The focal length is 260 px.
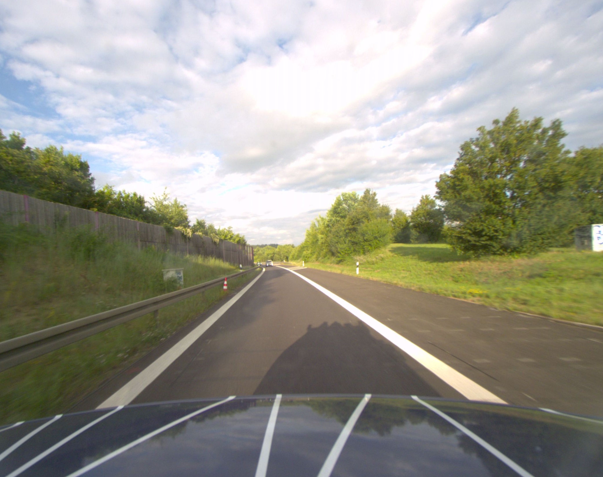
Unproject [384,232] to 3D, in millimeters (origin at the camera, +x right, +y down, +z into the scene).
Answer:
(9565, -495, 32080)

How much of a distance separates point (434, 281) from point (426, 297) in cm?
575

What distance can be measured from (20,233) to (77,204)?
23.0 ft

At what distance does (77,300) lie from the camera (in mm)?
7473

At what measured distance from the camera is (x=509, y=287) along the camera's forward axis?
1105cm

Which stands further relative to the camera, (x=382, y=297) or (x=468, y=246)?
(x=468, y=246)

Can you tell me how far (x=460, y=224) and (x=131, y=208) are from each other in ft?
85.7

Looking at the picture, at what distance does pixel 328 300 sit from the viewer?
10.00 m

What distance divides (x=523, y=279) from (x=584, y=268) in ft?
6.02

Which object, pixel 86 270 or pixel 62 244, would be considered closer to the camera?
pixel 86 270

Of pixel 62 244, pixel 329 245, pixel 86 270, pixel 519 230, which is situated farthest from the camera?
pixel 329 245

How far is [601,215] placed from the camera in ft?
62.6

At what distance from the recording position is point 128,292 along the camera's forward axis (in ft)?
32.9

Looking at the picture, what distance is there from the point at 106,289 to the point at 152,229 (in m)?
13.4

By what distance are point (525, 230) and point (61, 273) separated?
1934 cm

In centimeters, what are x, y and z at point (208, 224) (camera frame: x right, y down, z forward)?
(-1629, -230, 4503)

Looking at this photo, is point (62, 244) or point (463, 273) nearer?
point (62, 244)

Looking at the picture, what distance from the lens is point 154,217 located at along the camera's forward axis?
1086 inches

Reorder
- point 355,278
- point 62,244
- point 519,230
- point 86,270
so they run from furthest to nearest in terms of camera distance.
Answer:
point 355,278 → point 519,230 → point 62,244 → point 86,270

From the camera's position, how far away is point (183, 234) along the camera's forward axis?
85.0 ft

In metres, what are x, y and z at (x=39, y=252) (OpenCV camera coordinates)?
(-9.06, 0.48, 8.34)

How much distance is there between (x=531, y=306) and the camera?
23.6ft

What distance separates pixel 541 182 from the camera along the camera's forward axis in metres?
13.7
